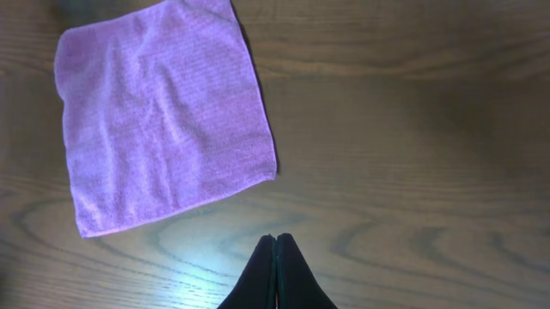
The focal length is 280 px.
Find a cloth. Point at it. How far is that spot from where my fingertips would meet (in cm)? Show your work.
Where the fingertips would meet: pixel (271, 255), depth ~ 9.5 cm
Cloth: pixel (167, 134), depth ~ 37.6 cm
Forward = object depth - fingertip depth = 37.6 - 9.5 = 28.1 cm
Right of the fingertips ~ -14.2 cm
Down from the fingertips ~ -6.0 cm
Straight-line distance = sqrt(forward**2 + right**2 + down**2) = sqrt(28.1**2 + (-14.2)**2 + (-6.0)**2) = 32.1 cm
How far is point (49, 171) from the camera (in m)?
0.395
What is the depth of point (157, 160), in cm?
37.2
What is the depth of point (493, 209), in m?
0.312
